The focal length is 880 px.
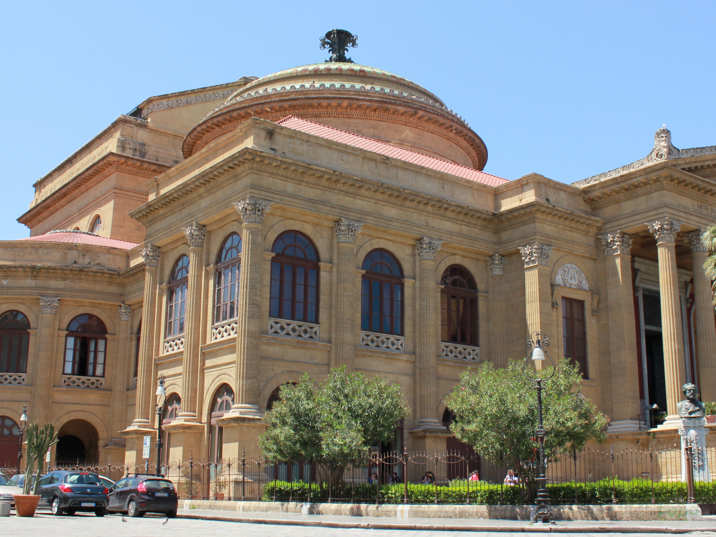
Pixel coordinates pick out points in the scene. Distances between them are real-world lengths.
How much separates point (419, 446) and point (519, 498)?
26.1 ft

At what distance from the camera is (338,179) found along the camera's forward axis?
29111mm

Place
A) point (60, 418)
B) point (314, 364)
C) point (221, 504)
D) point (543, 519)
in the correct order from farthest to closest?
point (60, 418)
point (314, 364)
point (221, 504)
point (543, 519)

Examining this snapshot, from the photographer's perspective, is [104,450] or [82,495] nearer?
[82,495]

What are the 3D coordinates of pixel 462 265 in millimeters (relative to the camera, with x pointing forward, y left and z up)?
(32745, -3920, 117)

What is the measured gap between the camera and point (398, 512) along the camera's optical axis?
20962 millimetres

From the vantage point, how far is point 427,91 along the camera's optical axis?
134 feet

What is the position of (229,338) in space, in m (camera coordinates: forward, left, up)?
(27.18, 3.95, -2.16)

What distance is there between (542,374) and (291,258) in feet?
29.3

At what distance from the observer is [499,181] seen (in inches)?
1407

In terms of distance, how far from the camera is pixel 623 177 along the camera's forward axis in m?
31.8

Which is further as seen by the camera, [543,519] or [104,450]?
[104,450]

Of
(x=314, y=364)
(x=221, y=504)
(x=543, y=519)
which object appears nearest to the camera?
(x=543, y=519)

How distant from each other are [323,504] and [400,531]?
15.0 feet

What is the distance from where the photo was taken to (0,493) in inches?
955

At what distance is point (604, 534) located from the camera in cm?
1682

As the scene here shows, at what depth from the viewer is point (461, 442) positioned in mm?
29073

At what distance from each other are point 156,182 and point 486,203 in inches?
490

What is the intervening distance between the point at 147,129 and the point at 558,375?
95.2 feet

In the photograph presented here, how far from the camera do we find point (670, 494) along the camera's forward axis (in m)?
20.8

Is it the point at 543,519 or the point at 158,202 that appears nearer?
the point at 543,519

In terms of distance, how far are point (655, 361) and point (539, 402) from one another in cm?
1867

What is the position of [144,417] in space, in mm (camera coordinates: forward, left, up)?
(30663, 7396, -5165)
